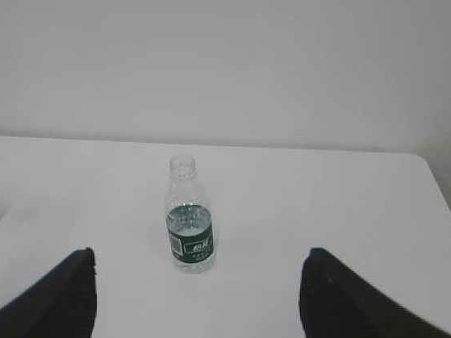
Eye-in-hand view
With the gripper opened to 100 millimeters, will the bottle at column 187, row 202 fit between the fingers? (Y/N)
Y
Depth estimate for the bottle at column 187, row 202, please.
47.5 centimeters
